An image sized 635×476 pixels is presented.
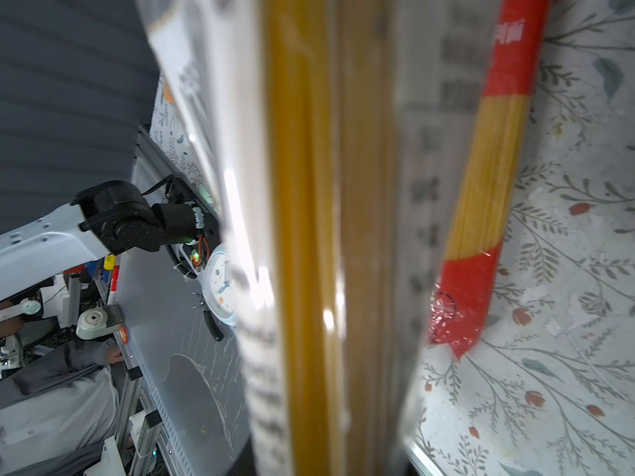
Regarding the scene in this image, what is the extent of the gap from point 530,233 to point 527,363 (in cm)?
9.1

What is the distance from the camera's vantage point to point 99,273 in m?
0.864

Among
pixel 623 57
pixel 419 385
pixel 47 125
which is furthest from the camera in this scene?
pixel 47 125

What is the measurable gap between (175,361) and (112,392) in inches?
41.18

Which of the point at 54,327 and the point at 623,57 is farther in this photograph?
the point at 54,327

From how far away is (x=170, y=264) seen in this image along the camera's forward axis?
0.551 m

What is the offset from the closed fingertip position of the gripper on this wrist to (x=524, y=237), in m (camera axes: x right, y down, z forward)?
(0.151, -0.049, 0.097)

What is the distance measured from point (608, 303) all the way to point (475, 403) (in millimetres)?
118

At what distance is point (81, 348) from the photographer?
1282mm

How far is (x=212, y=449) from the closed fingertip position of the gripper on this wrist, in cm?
53.2

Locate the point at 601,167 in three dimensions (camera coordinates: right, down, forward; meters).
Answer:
(0.182, -0.042, 0.164)

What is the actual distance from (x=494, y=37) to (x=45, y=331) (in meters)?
1.709

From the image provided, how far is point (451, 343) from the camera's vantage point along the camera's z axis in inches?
8.14

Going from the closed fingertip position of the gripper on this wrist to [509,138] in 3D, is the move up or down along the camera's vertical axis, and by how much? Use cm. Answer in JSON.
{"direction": "up", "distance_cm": 11.0}

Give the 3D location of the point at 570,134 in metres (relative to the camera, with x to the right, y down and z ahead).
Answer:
(0.170, -0.065, 0.172)

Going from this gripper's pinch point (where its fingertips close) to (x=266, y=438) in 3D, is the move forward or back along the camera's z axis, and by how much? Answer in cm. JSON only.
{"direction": "back", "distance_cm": 3.6}

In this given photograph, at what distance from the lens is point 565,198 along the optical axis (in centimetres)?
17.6

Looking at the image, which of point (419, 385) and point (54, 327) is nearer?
point (419, 385)

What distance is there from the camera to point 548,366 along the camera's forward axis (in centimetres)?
18.8

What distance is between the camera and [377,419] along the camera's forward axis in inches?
2.71

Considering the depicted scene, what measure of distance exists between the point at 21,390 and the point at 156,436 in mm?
896

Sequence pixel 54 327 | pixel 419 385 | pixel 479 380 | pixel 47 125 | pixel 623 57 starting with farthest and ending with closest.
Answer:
pixel 54 327 > pixel 47 125 > pixel 419 385 > pixel 479 380 > pixel 623 57

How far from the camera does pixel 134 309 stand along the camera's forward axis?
27.19 inches

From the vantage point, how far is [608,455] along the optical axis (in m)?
0.172

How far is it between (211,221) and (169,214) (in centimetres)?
6.1

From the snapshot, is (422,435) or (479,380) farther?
(422,435)

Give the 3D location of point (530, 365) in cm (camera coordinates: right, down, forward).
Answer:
(15.9, 8.9, 19.5)
